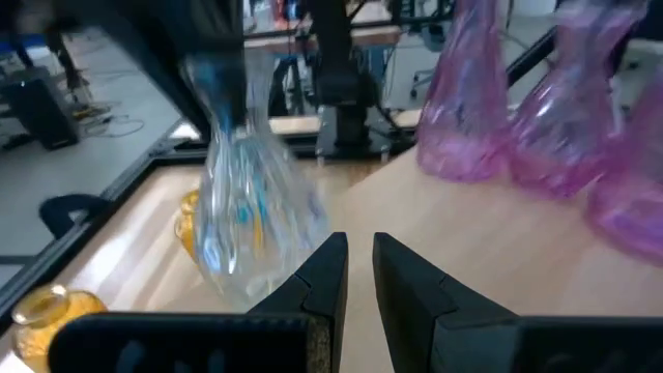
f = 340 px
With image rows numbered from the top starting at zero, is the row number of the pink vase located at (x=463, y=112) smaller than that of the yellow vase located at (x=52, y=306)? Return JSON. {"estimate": "yes"}
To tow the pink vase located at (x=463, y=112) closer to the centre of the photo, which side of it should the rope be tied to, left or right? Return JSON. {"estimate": "left"}
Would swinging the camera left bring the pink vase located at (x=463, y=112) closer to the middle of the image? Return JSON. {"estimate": "no"}
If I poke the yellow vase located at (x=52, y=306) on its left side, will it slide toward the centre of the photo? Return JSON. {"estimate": "yes"}
